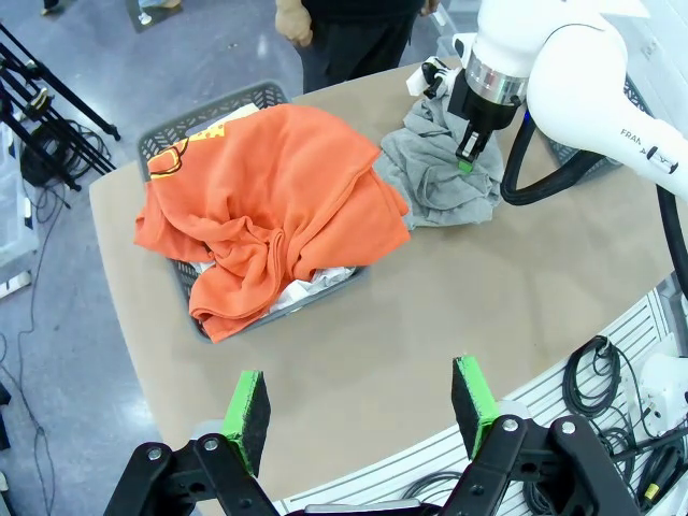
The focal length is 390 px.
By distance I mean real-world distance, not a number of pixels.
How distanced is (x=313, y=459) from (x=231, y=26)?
76.33 inches

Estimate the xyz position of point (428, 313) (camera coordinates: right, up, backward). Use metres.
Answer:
(0.130, -0.081, -0.573)

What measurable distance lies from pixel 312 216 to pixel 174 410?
1.189 feet

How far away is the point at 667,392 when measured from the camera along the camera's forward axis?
637mm

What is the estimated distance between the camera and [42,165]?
4.697ft

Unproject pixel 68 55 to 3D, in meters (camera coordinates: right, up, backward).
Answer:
(-1.561, 1.162, -1.606)

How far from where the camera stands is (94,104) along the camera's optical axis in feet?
5.069

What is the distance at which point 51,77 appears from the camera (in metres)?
0.938

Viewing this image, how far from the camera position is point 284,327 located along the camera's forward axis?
1.821ft

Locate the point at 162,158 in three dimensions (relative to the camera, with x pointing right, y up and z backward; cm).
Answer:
(-21.0, 11.8, -41.4)

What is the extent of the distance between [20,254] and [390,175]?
1.736 metres

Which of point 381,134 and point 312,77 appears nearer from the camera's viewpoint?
point 381,134

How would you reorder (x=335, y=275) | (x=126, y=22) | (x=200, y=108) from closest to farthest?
(x=335, y=275) → (x=200, y=108) → (x=126, y=22)

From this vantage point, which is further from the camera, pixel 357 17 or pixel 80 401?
pixel 80 401

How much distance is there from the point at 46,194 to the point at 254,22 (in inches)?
51.93

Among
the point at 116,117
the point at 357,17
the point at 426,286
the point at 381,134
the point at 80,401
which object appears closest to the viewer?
the point at 426,286

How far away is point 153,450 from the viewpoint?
0.089m

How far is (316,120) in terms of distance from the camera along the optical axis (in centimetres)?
41.4

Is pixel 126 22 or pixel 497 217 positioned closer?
pixel 497 217

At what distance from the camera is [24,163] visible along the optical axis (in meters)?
1.417

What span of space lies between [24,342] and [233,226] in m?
1.611

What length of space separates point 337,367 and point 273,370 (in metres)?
0.092

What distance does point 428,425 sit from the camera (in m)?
0.541
